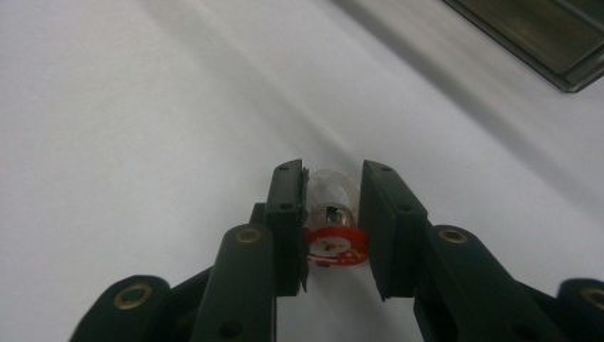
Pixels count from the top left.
[INFO] camera range to the surface at (339,97): 133 mm.
[INFO] lens-to-surface at (23,91) distance: 125 mm.
[INFO] 3D dist the surface at (339,97) to the surface at (388,104): 21 mm.
[INFO] the surface at (348,168) → the surface at (23,91) length: 134 mm.
[INFO] the surface at (524,265) / the surface at (342,158) distance: 77 mm.
